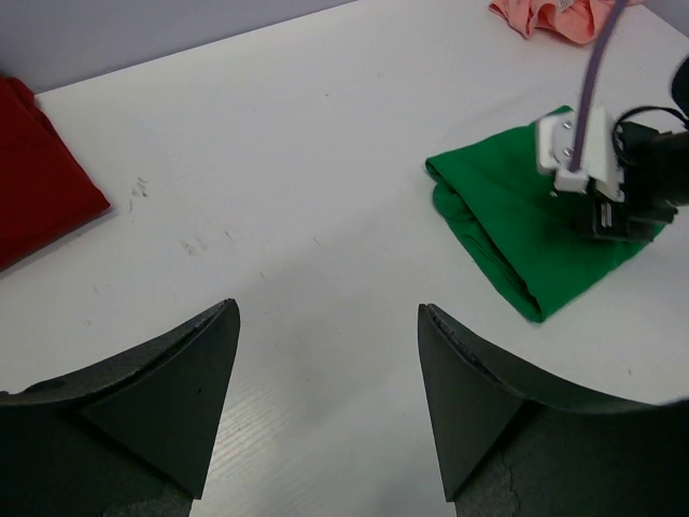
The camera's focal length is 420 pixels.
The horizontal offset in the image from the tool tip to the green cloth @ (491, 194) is 0.160 metres to the right.
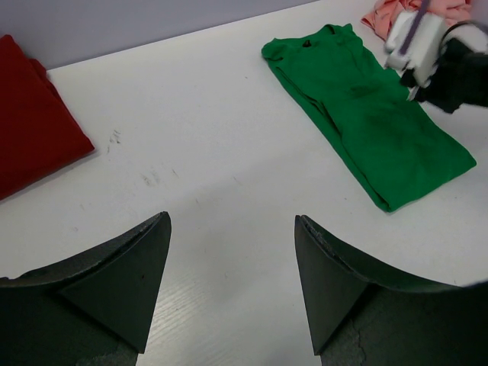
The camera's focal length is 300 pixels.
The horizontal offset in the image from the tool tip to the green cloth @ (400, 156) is 0.252 metres to the right.
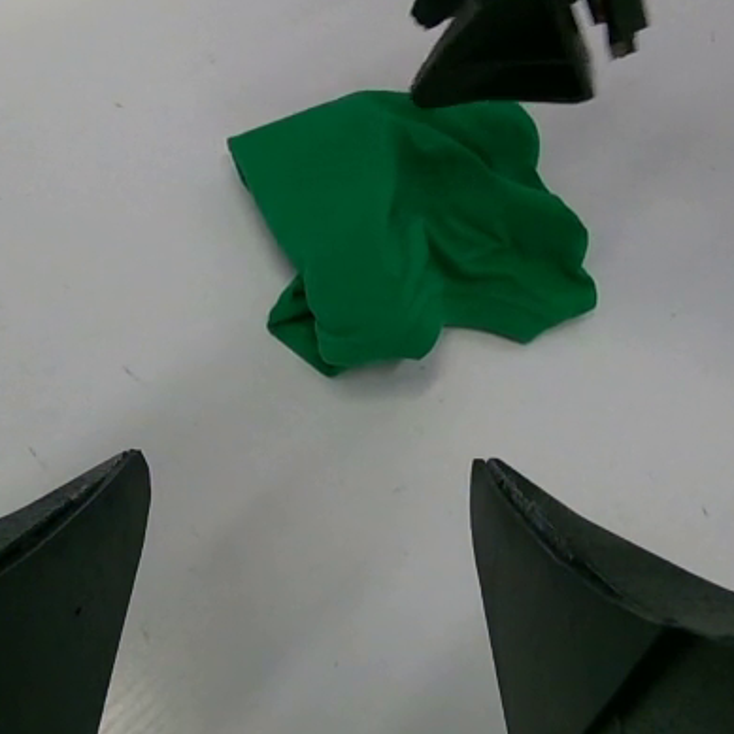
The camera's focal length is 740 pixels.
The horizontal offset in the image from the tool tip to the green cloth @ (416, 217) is 0.051 metres to the right.
